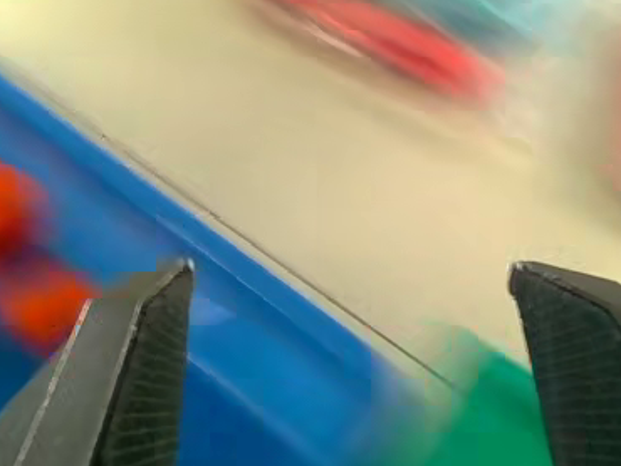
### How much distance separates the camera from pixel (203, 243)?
Roughly 24.4 centimeters.

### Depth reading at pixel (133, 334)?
7.0 centimeters from the camera.

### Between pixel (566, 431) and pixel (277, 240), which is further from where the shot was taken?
Pixel (277, 240) is deeper.

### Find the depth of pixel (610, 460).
Depth: 7.5 centimeters.

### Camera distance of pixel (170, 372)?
Maybe 8.0 centimeters.

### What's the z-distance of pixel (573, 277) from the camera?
The depth is 9.1 centimeters.

